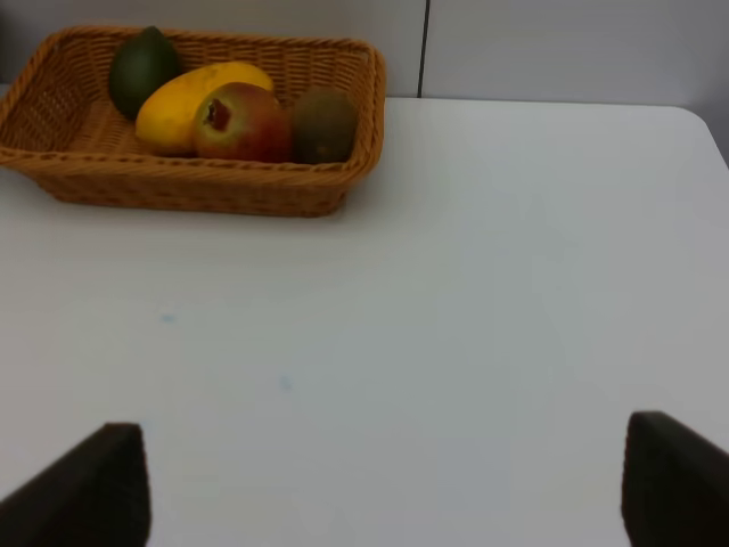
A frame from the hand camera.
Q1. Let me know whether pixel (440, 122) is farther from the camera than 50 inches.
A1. no

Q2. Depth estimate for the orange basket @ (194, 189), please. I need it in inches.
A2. 20.6

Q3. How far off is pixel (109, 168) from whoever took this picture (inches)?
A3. 19.4

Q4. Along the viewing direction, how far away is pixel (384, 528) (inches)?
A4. 15.1

